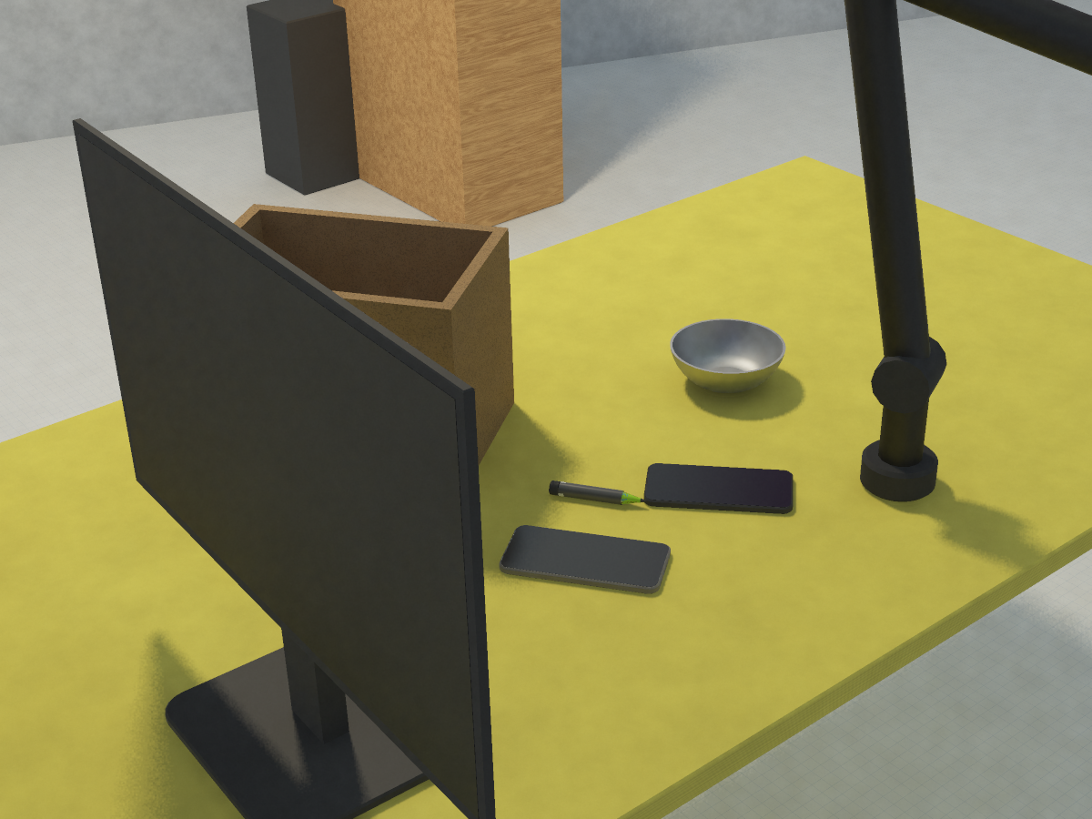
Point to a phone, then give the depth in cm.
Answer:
[586,559], 158.3 cm

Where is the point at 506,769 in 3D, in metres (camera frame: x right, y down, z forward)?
(-0.033, 0.300, 1.344)

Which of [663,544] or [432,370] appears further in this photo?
[663,544]

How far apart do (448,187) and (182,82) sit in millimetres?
1171

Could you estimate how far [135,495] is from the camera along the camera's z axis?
67.41 inches

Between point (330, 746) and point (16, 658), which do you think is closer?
point (330, 746)

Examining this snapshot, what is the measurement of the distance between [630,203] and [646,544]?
107.31 inches

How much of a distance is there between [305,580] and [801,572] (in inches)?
21.45

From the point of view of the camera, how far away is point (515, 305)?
207.8cm

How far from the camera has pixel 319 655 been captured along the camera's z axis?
4.167ft

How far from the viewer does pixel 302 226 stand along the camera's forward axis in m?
1.804

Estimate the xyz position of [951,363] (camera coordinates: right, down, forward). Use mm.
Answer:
(483, -55, 1923)

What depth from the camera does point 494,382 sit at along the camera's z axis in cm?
177.2

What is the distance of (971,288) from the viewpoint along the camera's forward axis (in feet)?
6.870

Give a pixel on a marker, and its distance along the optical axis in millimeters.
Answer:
[592,493], 1677 millimeters

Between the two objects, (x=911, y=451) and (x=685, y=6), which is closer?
(x=911, y=451)

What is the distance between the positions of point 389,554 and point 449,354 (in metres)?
0.538

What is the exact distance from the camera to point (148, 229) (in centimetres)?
127.4

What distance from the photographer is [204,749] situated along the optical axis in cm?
135.8
